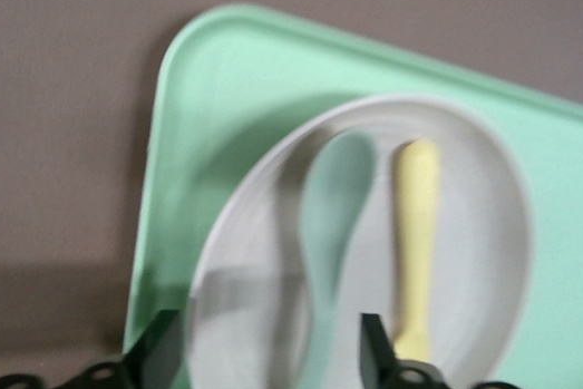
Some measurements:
What left/right and up/down correction puts the tray near (250, 73) dead ahead of the jaws (centimeters)? Reply in plain English.
Shift 0.9cm to the left and 10.7cm up.

What lateral offset do the fingertips have to make up to be aligned with the plate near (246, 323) (centimeters)? Reply in plain English.
1.2cm to the left, roughly.

how much further forward from the gripper tips to the tray near (250, 73)
I need it in centimeters. Reply in plain English.
2.4cm forward.

How far forward, along the gripper's axis, is the plate from the tips of the jaws (centimeters)? Reply in plain English.
2.7cm or so.

